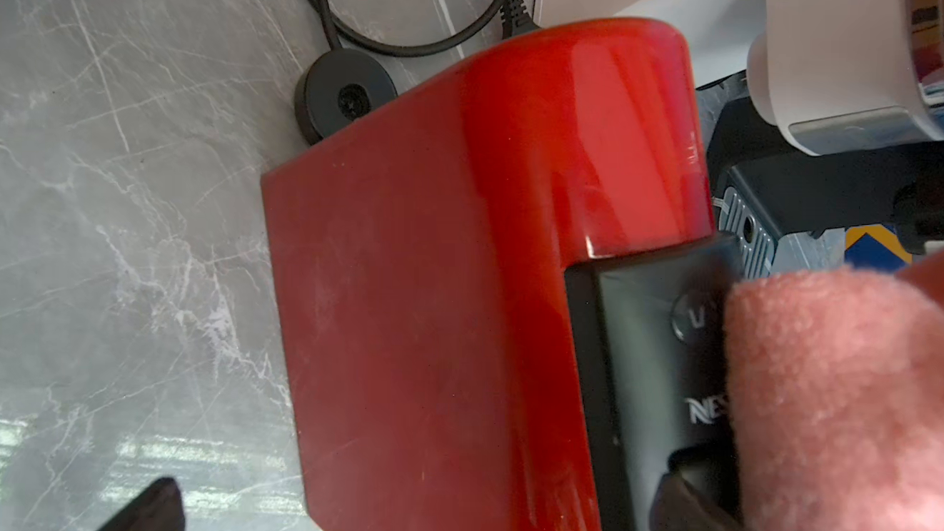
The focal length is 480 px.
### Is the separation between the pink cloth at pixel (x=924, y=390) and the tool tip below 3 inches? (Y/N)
N

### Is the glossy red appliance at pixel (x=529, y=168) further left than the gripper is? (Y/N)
N

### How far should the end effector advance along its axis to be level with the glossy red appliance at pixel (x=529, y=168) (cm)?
5.2 centimetres

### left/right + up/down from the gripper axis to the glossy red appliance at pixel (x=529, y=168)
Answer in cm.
2.7 centimetres to the right; 4.7 centimetres up

